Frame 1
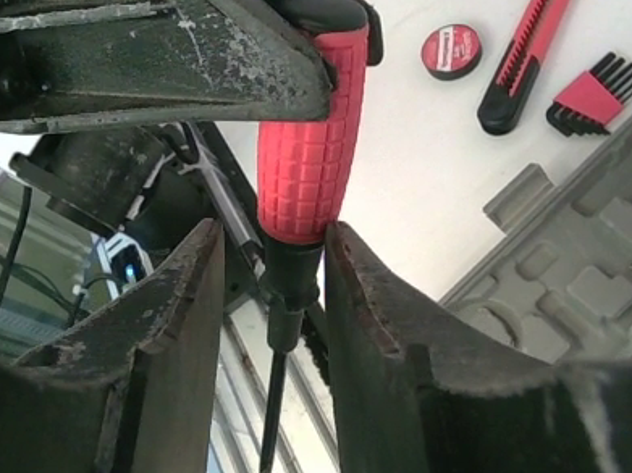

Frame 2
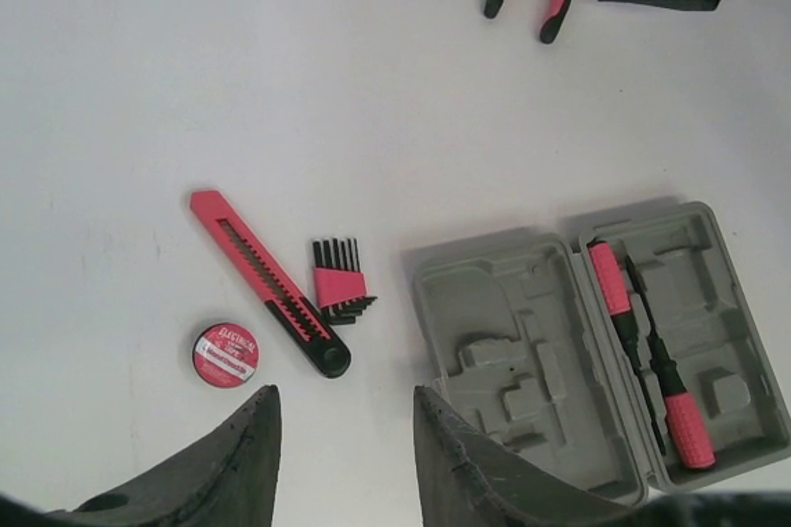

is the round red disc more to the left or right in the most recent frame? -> Left.
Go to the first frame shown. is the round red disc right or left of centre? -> Right.
